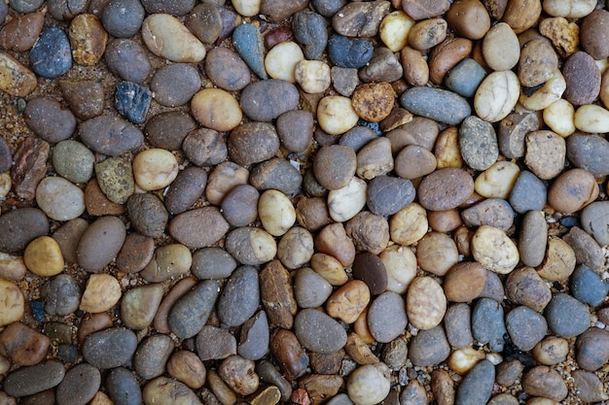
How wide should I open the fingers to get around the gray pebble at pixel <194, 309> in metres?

0.020 m

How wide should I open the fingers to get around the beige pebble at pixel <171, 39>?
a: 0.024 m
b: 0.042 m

a

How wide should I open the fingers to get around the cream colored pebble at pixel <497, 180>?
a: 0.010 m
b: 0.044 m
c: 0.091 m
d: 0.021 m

d

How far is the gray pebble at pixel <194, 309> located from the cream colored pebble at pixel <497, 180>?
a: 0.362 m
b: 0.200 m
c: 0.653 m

b

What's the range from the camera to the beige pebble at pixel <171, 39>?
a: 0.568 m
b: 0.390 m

a

